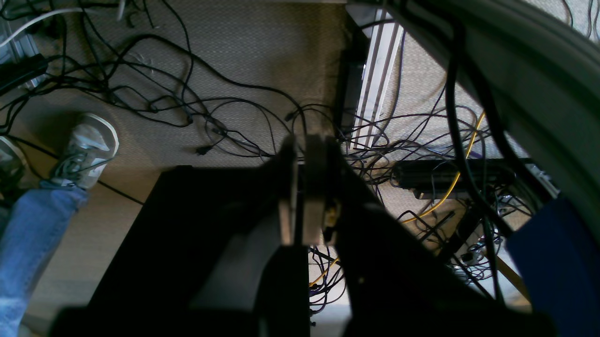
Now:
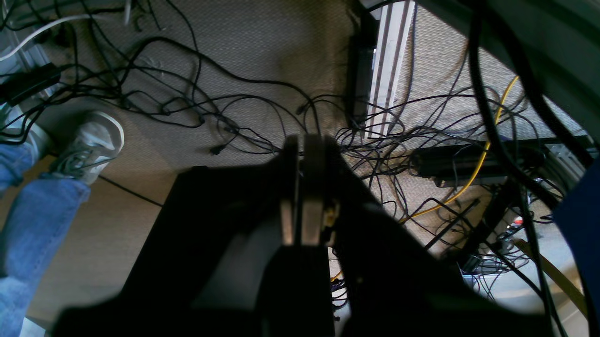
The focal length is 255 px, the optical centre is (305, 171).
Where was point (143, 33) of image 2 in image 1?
[135, 29]
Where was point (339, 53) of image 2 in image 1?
[330, 65]
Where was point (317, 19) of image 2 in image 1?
[310, 31]
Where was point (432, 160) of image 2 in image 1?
[412, 173]
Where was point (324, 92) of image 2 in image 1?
[313, 101]
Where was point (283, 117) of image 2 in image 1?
[272, 122]
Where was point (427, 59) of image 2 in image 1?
[413, 77]
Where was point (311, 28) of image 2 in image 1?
[305, 40]
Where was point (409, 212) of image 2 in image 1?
hidden
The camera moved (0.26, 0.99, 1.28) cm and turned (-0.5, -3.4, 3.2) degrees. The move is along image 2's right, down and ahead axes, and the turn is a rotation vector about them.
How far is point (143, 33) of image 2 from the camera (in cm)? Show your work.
Same point in image 1: (135, 29)
Lens distortion: small
Corrected for the turn = (135, 29) rotated by (0.5, 3.4, -3.2) degrees = (148, 40)
Disparity in y = 40 - 33 = 7 px, too small to triangulate
Depth by eye: about 53.5 cm
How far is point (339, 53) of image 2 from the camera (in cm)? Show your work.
Same point in image 1: (330, 65)
Lens distortion: small
Corrected for the turn = (330, 65) rotated by (0.5, 3.4, -3.2) degrees = (339, 60)
Disparity in y = 60 - 53 = 7 px, too small to triangulate
Depth by eye: about 55.6 cm
